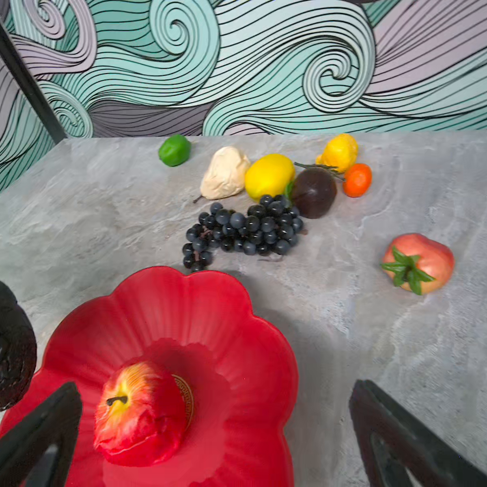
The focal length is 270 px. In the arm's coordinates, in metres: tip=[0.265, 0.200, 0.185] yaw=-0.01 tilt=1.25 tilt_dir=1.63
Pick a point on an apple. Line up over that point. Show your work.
Apple: at (140, 412)
Going straight down, the gripper lands at: (251, 469)
Offset right in the image ≈ -0.076 m
Offset up in the image ≈ 0.027 m
Image right, in the arm's axes = (cos(yaw), sin(yaw)) = (cos(-0.01), sin(-0.01)) = (1.000, -0.010)
Image up, in the arm's axes = (-sin(yaw), cos(yaw)) = (0.010, 1.000)
Move = offset right × image right + offset up × image up = -0.076 × (1.000, -0.010) + 0.027 × (0.010, 1.000) = (-0.076, 0.028) m
Goal = tip + move = (0.265, 0.200) + (-0.076, 0.028) = (0.189, 0.228) m
Distance to move = √((-0.076)² + 0.028²) = 0.081 m
Lined up to begin with (within 0.02 m)? 0.081 ≥ 0.02, so no
